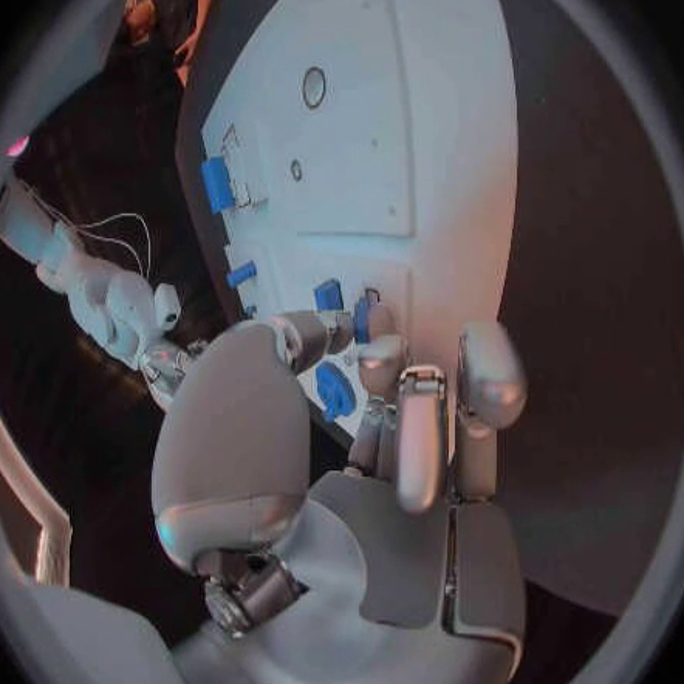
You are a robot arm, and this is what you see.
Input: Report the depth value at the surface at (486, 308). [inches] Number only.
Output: 4.0
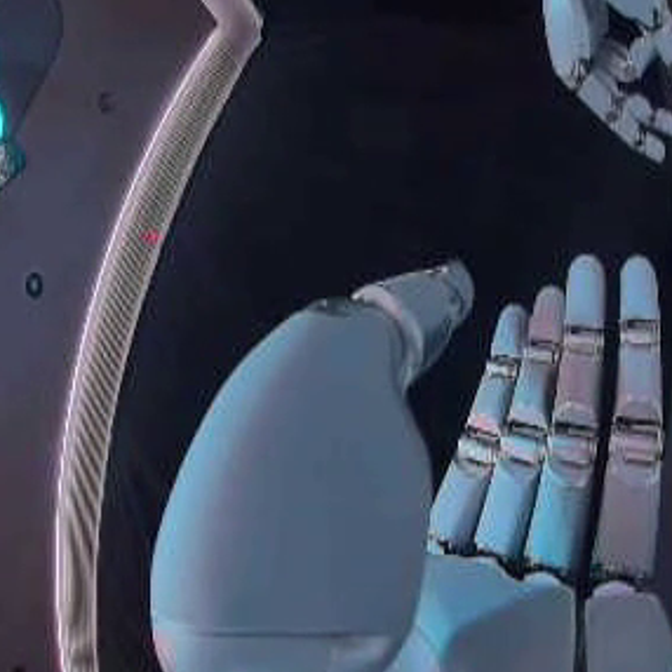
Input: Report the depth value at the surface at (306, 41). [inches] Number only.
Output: 56.8
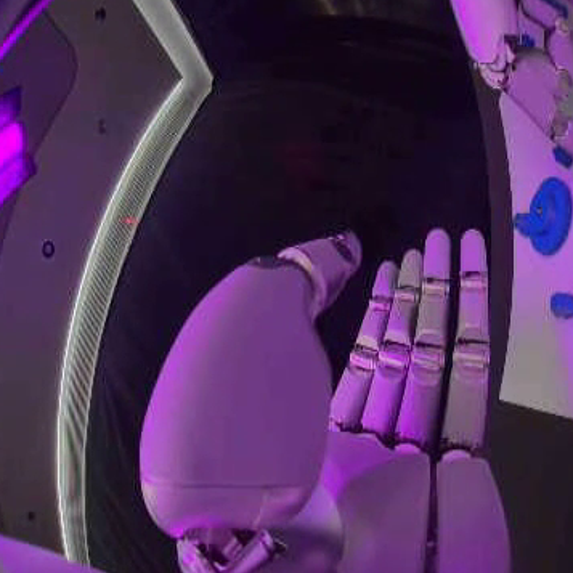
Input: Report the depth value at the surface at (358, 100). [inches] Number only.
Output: 40.1
